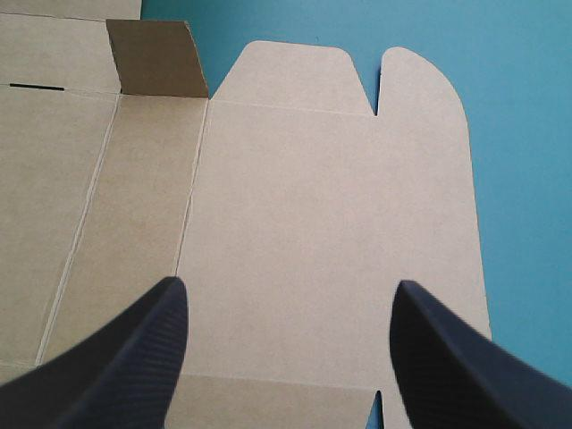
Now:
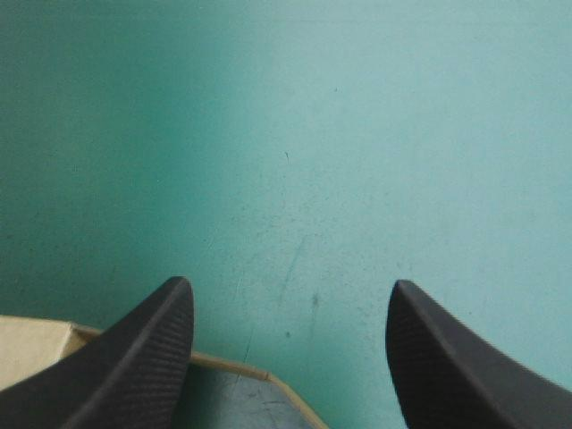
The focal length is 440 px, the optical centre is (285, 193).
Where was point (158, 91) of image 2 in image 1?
out of view
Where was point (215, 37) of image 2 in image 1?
out of view
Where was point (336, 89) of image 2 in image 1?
out of view
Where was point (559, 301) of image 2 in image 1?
[527, 161]
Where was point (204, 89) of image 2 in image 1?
out of view
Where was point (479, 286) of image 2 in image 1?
[465, 144]
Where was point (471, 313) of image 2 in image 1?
[457, 162]
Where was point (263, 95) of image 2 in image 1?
out of view
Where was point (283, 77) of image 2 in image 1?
out of view
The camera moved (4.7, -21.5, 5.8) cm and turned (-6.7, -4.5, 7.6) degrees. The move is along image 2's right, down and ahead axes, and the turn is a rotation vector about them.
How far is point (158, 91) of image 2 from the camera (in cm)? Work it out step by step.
Match in image 1: out of view, so can't triangulate
Depth by eye ≈ 48.2 cm
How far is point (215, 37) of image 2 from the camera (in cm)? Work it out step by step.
Match in image 1: out of view, so can't triangulate
Depth by eye ≈ 49.6 cm
